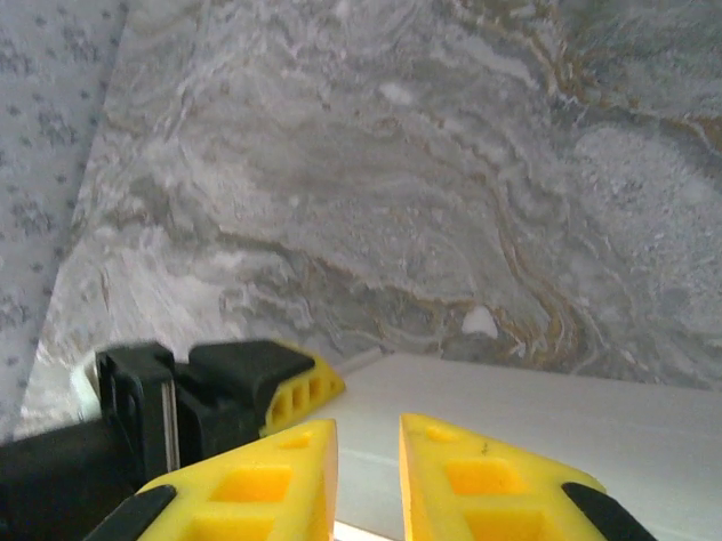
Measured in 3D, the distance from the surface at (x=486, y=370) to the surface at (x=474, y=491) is 18.6 centimeters.
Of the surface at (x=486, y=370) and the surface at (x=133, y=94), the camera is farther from the surface at (x=133, y=94).
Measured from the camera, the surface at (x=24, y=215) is 53.2 centimeters away.
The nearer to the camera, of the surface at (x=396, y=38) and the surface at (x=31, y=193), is the surface at (x=396, y=38).
